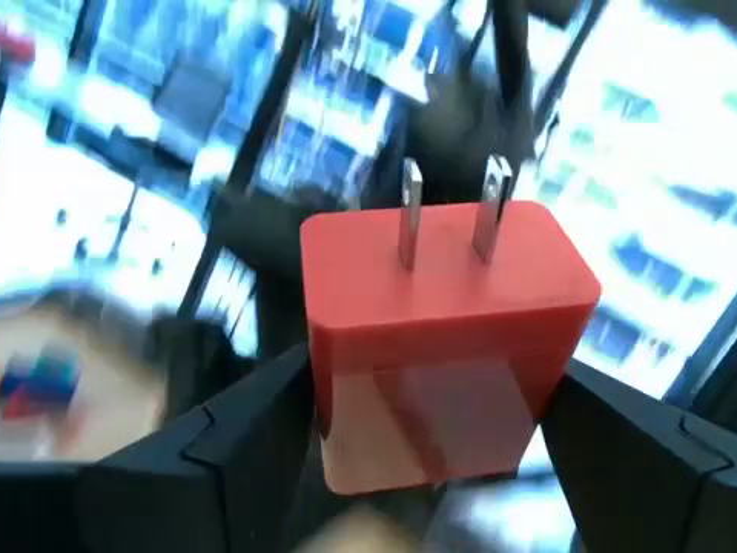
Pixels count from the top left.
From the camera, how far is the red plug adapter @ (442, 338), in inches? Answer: 3.0 in
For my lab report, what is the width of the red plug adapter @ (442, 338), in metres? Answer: 0.044 m
